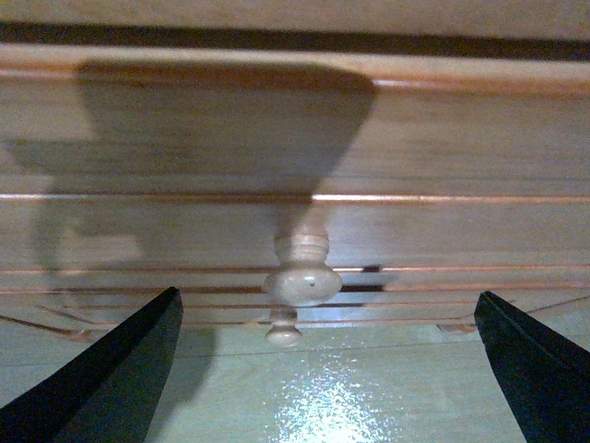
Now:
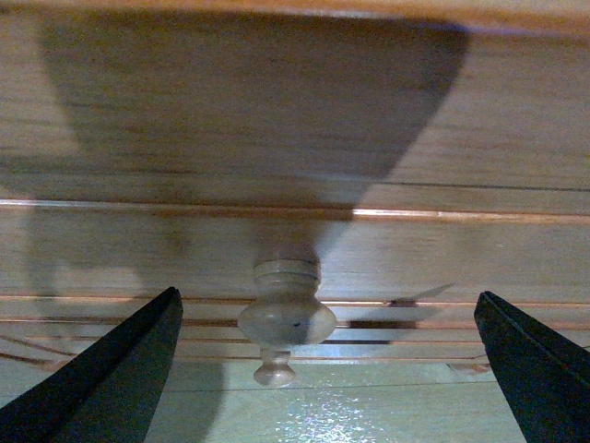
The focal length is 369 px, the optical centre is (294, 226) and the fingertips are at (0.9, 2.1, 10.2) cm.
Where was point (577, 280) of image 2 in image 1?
[538, 246]
